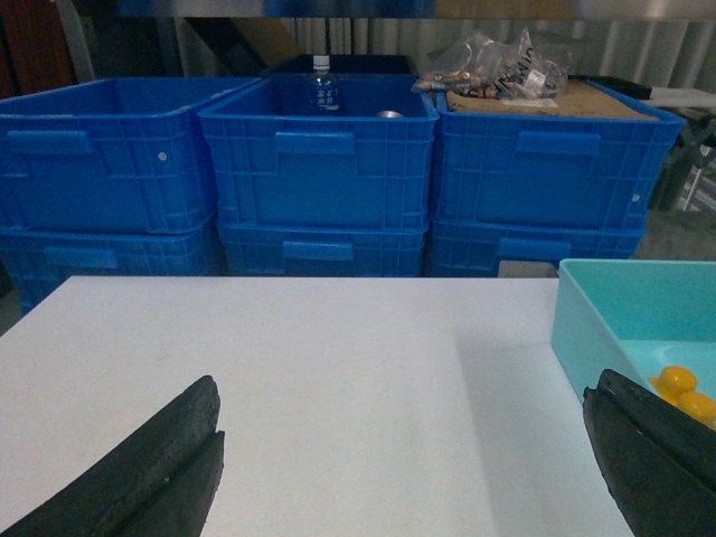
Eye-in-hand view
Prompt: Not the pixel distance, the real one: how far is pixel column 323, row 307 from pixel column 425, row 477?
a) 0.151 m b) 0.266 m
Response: b

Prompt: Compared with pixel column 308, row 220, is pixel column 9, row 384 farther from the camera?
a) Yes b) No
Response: b

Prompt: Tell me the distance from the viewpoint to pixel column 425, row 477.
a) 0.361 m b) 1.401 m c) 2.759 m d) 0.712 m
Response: a

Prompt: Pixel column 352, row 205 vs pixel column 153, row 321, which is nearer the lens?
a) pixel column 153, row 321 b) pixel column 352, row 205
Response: a

